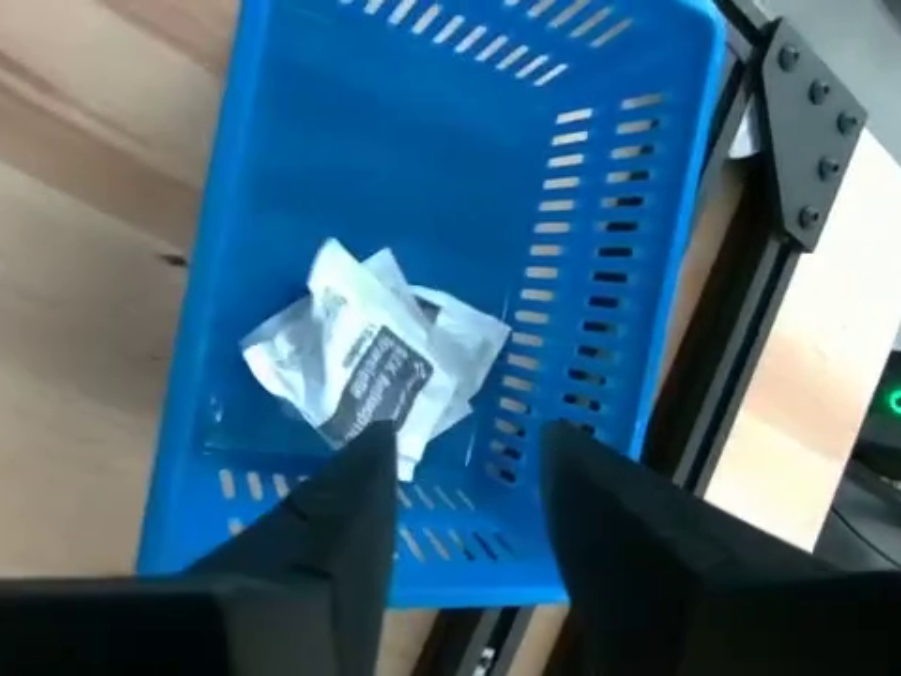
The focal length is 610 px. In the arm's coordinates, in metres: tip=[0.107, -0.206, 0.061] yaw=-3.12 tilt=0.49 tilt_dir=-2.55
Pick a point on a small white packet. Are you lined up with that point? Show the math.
Small white packet: pixel (338, 355)
Spot straight below the gripper: (369, 388)
Gap right in the picture ≈ -0.009 m
Gap up in the picture ≈ 0.009 m
Picture right, in the arm's axes = (cos(yaw), sin(yaw)) = (cos(-3.12), sin(-3.12)) = (-1.000, -0.022)
Picture up, in the arm's axes = (-sin(yaw), cos(yaw)) = (0.022, -1.000)
Move = gap right × picture right + gap up × picture up = -0.009 × (-1.000, -0.022) + 0.009 × (0.022, -1.000) = (0.009, -0.009) m
Target = tip + move = (0.107, -0.206) + (0.009, -0.009) = (0.116, -0.215) m
Distance to move = √(0.009² + (-0.009)²) = 0.013 m
Lined up (within 0.02 m)? 0.013 < 0.02, so yes
